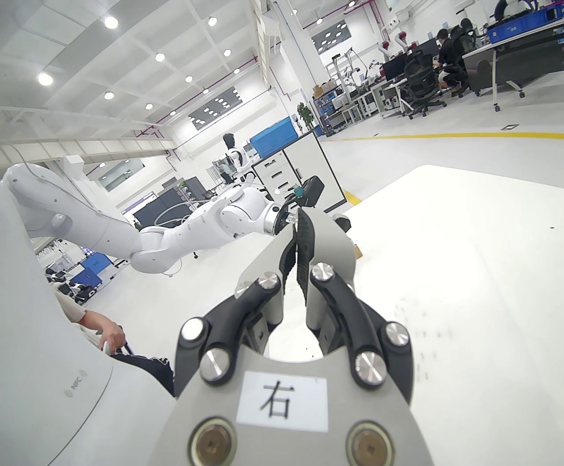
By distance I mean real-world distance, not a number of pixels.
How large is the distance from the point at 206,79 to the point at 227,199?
21.241 ft

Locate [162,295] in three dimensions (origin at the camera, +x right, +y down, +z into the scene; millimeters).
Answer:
(-1876, 1112, 3118)

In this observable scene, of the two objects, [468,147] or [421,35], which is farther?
[421,35]

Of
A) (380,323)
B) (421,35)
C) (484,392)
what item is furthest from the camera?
(421,35)

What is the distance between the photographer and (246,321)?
0.07 metres

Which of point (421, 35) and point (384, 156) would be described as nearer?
point (384, 156)

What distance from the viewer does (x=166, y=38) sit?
339.7 centimetres

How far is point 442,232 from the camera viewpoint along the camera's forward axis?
386 mm

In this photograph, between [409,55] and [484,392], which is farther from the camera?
[409,55]

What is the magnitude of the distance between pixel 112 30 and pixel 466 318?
4528 mm

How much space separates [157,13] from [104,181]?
4.37m

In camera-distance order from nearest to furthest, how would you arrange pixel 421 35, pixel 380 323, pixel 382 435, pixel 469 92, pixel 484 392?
1. pixel 382 435
2. pixel 380 323
3. pixel 484 392
4. pixel 469 92
5. pixel 421 35

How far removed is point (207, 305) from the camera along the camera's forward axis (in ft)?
7.18

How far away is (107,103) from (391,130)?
565.2cm

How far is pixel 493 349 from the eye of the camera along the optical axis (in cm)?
20.9

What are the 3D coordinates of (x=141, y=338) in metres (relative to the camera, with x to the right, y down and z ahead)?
(-1.676, 1.348, 2.315)

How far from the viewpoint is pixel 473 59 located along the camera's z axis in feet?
9.13

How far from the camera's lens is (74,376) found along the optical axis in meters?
0.26

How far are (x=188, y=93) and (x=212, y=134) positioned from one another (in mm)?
1183

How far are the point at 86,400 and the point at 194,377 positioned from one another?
1.249ft

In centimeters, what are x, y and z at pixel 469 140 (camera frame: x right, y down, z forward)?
(190.1, -83.6, 209.6)

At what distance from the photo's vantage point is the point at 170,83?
4648 millimetres

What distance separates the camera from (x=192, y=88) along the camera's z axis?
5.42 m
